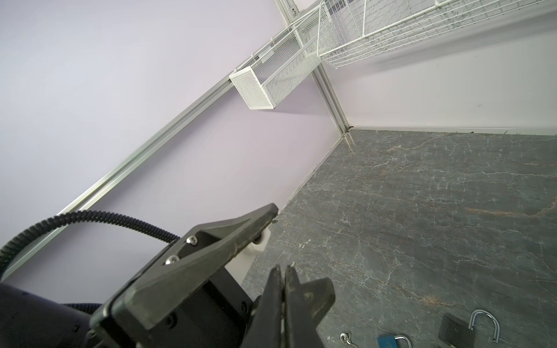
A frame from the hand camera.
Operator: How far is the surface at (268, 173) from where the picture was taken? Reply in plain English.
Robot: About 65.4 cm from the camera.
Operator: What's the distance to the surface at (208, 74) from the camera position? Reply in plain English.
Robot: It's roughly 52.5 cm from the lens.
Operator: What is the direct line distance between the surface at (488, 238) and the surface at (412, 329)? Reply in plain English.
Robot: That's roughly 18.0 cm.
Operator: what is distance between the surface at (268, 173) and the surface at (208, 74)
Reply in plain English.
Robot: I'd say 32.2 cm.
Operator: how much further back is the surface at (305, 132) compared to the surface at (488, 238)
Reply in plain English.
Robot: 40.6 cm farther.
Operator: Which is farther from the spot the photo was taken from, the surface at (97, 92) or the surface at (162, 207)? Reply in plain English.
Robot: The surface at (162, 207) is the farther one.
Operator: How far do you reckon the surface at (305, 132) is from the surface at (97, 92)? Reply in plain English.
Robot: About 56.9 cm apart.
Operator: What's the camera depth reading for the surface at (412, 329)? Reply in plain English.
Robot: 28.8 cm or so.
